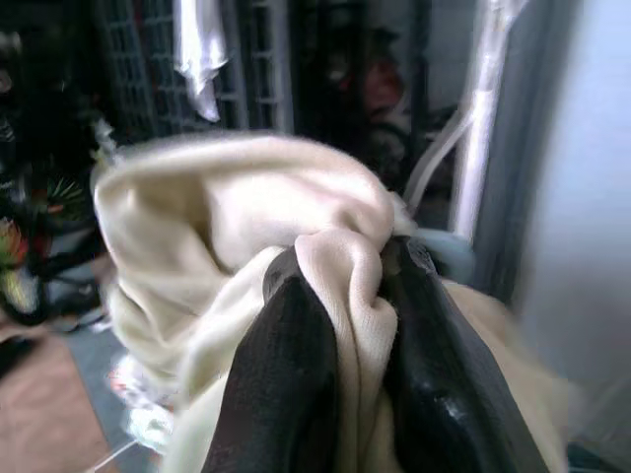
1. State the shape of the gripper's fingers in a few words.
Long and tapered, narrower toward the tips
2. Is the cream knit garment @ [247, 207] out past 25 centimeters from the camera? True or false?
False.
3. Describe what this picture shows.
Two black gripper fingers pinch a bunched-up piece of soft cream cloth, with a blurry, cluttered background that includes a dark grille and a light-coloured wall.
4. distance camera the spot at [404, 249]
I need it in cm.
7.9
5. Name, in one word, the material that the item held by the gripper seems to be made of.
Fabric
